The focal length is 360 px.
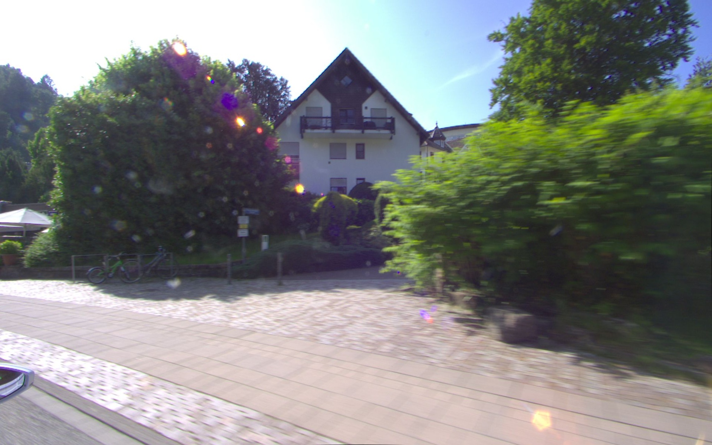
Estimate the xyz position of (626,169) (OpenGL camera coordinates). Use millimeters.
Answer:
(3271, 696, -4415)

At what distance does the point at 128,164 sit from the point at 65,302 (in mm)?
7273

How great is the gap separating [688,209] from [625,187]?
97 centimetres

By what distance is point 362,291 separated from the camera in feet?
27.3

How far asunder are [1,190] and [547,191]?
56.3 metres

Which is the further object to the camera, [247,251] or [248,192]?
[248,192]

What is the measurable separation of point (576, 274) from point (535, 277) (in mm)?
712

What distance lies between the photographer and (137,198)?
14.2m

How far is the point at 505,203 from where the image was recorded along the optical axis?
19.8 feet

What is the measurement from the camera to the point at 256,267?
11723mm

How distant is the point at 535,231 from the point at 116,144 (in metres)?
14.7

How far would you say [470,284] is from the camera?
6940 millimetres

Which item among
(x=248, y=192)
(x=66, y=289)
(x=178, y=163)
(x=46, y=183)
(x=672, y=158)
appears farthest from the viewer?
(x=46, y=183)

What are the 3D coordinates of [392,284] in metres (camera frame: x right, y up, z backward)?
(0.87, -1.30, -8.86)

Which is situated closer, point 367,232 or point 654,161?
point 654,161

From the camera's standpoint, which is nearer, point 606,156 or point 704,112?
point 704,112

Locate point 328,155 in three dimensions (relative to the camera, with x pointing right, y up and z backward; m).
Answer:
(-2.28, 5.79, -29.56)

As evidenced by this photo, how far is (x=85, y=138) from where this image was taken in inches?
532

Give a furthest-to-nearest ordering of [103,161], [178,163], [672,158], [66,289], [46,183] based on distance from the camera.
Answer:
[46,183] → [178,163] → [103,161] → [66,289] → [672,158]

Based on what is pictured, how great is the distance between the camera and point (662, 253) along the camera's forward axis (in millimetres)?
4001

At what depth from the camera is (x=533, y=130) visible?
531 centimetres

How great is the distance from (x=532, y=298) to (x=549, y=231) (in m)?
1.10

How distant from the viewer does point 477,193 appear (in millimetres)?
6236
